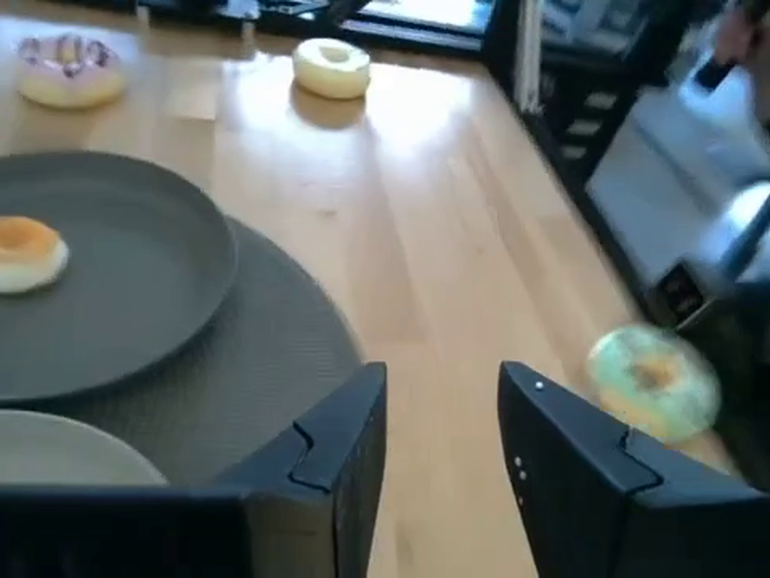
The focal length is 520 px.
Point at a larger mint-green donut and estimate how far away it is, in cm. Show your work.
Location: (674, 408)
Endpoints: (592, 348), (716, 413)
Apparent size = √((716 − 592)² + (413 − 348)²) = 140 px
True size ≈ 8.8 cm
Distance = focal length × true size ÷ apparent size = 520 × 8.8 ÷ 140 = 32.7 cm
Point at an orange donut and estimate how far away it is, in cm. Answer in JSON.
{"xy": [12, 240], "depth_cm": 29.1}
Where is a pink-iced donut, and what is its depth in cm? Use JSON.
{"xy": [71, 69], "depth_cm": 40.7}
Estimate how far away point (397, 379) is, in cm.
32.2
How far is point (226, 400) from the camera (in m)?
0.28
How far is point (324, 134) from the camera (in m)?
0.48
